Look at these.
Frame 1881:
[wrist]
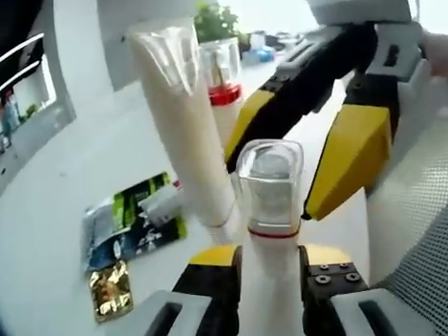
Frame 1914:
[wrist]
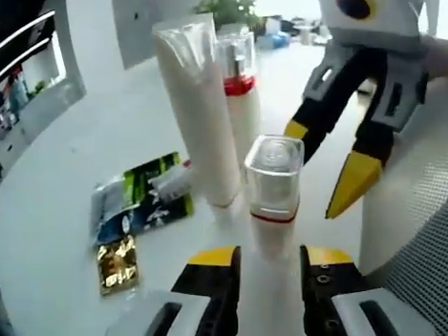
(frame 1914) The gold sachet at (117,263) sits 190 mm from the camera.
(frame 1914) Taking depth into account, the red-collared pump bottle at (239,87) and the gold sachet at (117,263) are 223 mm apart.
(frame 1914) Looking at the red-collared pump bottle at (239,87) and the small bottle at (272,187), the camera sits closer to the small bottle.
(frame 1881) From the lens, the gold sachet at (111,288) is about 163 mm away.
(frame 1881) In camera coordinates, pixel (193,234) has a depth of 205 mm.
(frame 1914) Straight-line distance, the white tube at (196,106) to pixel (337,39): 119 mm.
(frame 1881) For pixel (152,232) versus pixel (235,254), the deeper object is pixel (152,232).
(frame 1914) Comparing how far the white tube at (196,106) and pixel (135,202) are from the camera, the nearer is the white tube at (196,106).
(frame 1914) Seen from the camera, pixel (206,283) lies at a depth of 76 mm.
